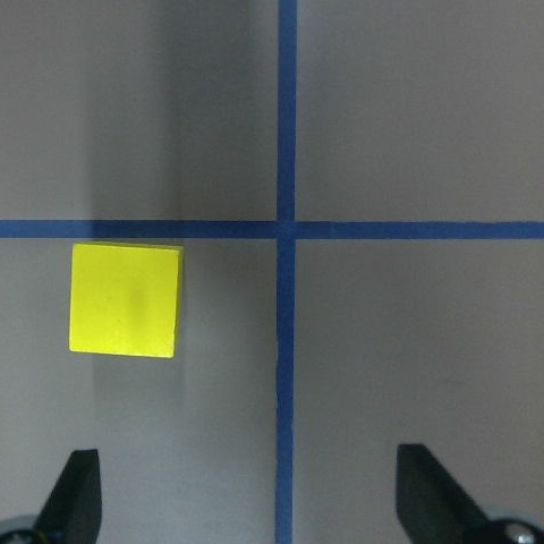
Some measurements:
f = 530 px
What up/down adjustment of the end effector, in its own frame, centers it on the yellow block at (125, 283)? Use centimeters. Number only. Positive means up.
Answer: 4.3
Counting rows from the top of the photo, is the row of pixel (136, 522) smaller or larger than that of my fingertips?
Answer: larger
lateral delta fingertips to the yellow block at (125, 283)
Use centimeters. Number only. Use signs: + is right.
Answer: -5.0
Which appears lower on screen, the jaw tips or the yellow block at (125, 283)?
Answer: the jaw tips
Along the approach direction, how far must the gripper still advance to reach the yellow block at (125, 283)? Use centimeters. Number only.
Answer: 8.9
